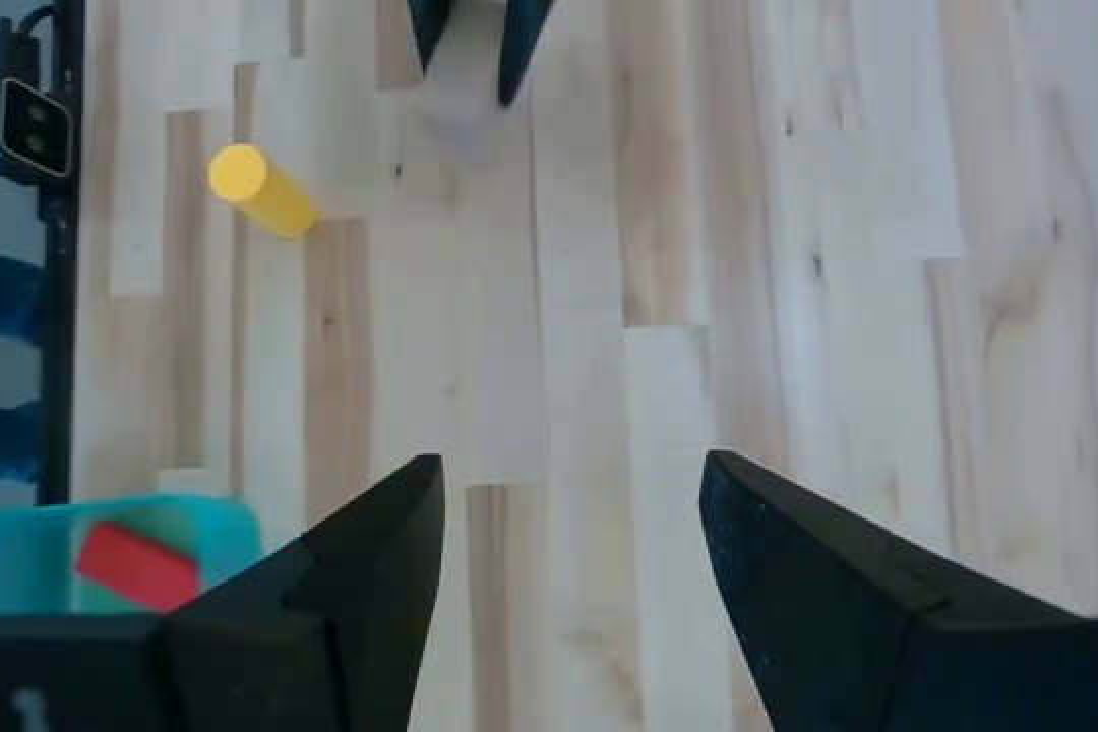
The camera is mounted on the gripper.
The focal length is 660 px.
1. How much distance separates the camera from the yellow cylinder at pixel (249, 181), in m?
0.318 meters
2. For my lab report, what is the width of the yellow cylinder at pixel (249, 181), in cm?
2.6 centimeters
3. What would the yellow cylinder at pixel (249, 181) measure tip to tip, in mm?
61 millimeters
